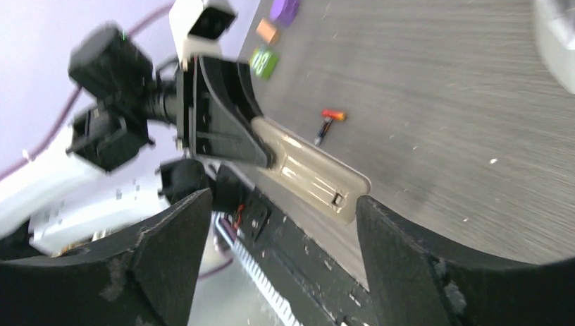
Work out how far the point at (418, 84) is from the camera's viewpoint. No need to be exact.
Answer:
About 0.36 metres.
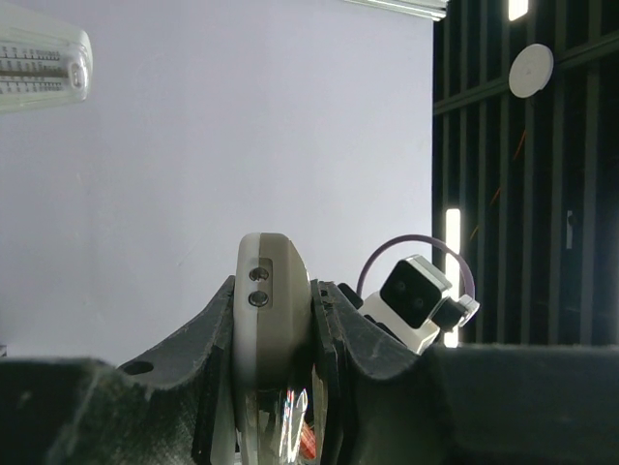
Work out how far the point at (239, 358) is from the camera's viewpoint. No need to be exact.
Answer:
About 0.11 metres.
